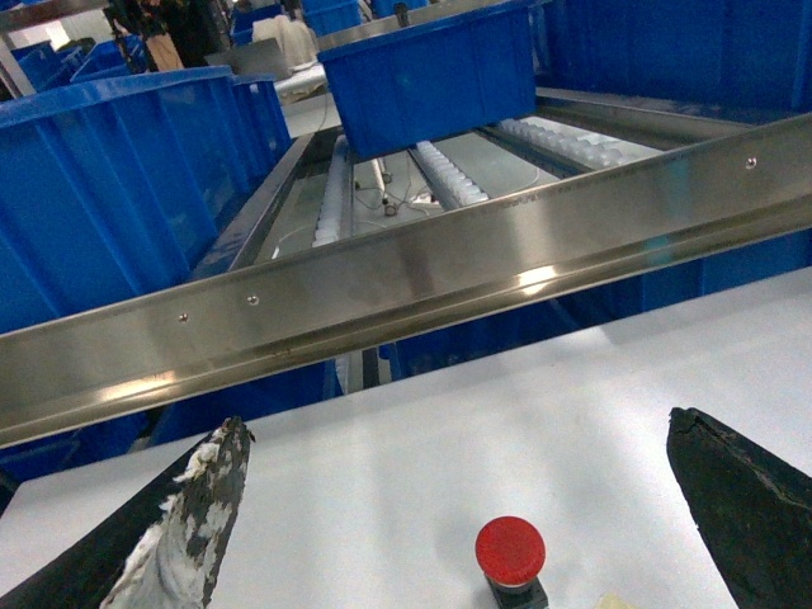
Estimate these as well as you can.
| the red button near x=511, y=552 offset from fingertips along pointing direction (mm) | 98 |
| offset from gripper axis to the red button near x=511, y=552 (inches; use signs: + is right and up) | [1.7, -7.2] |
